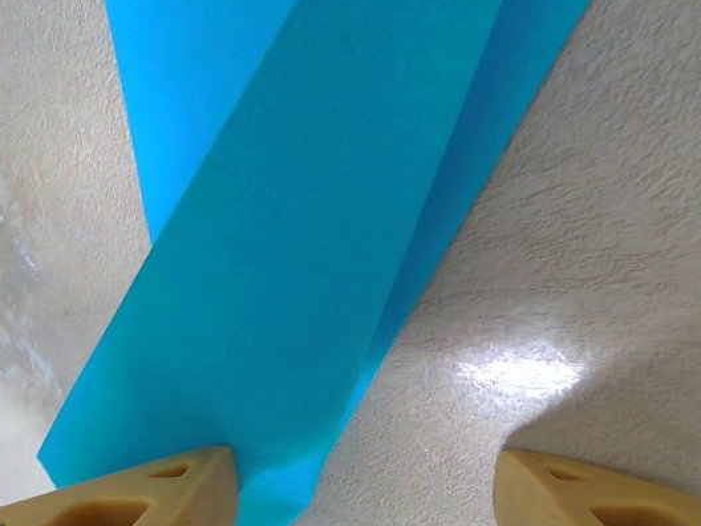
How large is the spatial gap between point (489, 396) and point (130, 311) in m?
0.061

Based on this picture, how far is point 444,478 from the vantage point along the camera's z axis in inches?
3.84

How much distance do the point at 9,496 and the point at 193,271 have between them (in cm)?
24.1

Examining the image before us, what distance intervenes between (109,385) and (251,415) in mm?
26

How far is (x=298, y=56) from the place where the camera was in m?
0.071

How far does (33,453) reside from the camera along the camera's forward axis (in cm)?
20.7

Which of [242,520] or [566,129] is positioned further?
[242,520]

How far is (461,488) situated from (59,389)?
0.448 ft

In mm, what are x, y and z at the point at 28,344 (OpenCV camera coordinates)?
(-102, 26, 168)

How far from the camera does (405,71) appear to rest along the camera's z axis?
0.068 meters

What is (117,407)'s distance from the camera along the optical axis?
0.315ft

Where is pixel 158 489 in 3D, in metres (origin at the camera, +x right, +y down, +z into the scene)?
(-0.027, 0.032, 0.074)

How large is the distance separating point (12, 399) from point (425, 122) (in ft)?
0.643

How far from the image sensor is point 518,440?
85mm

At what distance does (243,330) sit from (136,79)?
4.9 centimetres

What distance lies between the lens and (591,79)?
60 millimetres

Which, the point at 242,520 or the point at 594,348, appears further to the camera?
the point at 242,520

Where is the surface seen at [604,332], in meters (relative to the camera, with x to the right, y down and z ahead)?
(0.035, 0.010, 0.071)

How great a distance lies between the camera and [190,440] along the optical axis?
0.322ft

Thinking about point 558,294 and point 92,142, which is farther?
point 92,142

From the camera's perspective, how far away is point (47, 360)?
0.165 meters
